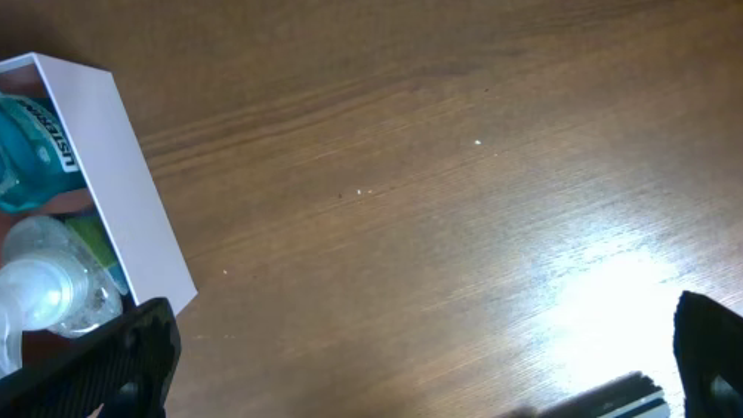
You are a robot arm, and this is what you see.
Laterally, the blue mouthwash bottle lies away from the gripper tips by 20.9 cm left.
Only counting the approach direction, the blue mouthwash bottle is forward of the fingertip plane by 14.9 cm.
